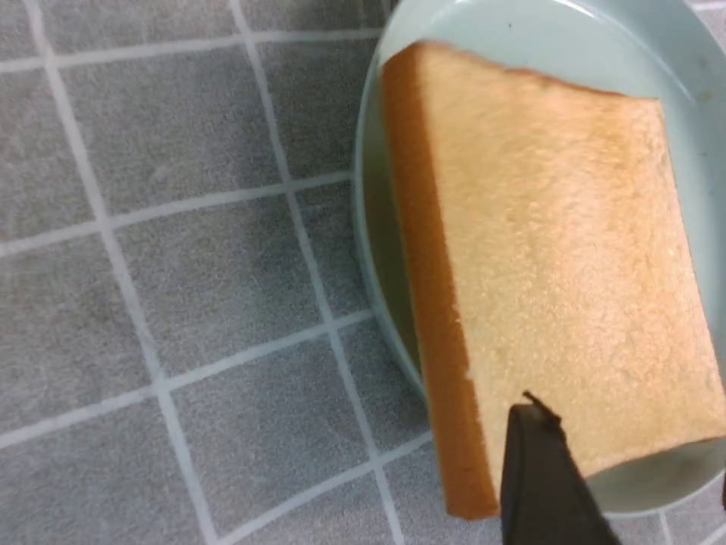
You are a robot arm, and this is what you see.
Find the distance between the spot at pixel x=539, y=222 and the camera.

I'd estimate 176 mm.

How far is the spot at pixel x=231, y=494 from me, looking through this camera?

The spot at pixel x=231, y=494 sits about 167 mm away.

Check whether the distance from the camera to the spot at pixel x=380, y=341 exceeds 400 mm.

No

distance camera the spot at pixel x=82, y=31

159 mm or so.

